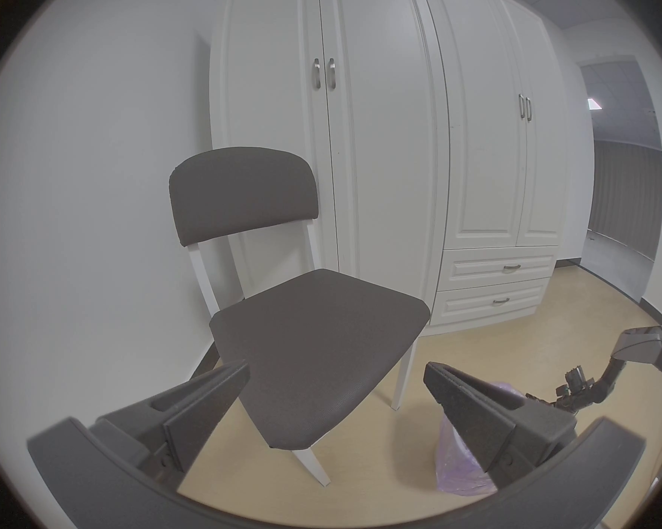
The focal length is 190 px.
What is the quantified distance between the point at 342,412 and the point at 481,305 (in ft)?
2.963

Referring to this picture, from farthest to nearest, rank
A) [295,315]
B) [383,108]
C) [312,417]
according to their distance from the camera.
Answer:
1. [383,108]
2. [295,315]
3. [312,417]

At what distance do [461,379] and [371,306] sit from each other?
338 mm

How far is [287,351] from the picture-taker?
300 millimetres

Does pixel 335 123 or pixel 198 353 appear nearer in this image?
pixel 335 123

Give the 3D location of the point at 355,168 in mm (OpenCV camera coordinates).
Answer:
(77, -303, 574)

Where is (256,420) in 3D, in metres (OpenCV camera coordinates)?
(-0.097, 0.199, 0.195)

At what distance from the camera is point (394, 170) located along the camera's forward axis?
57.1 centimetres

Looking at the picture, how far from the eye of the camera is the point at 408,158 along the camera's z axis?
0.554 metres

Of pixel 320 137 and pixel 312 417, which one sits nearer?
pixel 312 417

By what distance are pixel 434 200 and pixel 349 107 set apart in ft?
1.361

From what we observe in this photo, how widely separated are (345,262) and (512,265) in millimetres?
779

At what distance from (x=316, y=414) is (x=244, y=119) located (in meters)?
0.767

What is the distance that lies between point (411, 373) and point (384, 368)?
55.9cm

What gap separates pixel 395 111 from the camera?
496 millimetres

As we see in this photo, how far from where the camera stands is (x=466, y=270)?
27.48 inches

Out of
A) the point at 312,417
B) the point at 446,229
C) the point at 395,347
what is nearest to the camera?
the point at 312,417

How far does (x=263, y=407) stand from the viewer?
209 millimetres

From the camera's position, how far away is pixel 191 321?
671 millimetres

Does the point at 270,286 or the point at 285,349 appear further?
the point at 270,286

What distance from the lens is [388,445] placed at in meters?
0.430

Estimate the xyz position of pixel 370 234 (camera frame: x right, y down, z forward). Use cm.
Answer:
(13.4, -10.4, 65.7)

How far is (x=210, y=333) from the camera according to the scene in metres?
0.778
